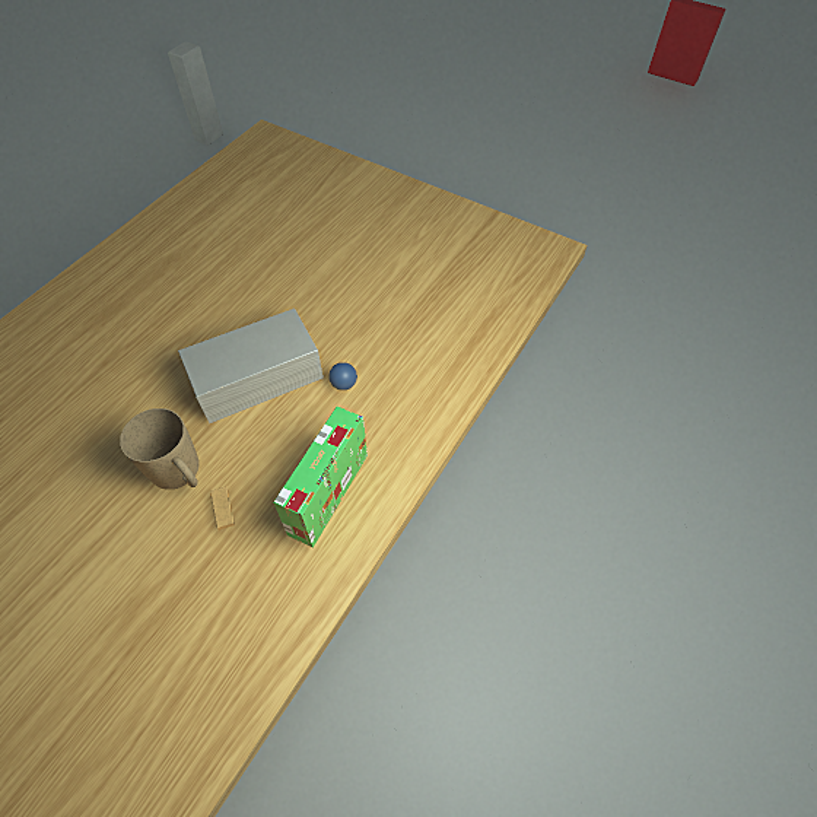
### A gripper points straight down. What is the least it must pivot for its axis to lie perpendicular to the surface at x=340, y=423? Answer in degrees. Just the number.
0

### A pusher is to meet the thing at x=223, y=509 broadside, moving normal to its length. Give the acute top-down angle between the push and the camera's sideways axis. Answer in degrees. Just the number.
19

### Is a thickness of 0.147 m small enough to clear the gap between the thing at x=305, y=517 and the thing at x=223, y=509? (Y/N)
N

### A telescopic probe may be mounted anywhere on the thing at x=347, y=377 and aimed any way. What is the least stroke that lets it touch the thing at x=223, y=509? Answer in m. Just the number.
0.198

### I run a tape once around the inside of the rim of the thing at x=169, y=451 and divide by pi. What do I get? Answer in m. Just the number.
0.073

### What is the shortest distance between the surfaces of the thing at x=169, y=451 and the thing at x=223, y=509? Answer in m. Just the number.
0.019

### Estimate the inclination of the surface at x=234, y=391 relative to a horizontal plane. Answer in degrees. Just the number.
89

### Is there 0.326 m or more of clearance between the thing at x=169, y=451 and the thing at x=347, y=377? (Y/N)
N

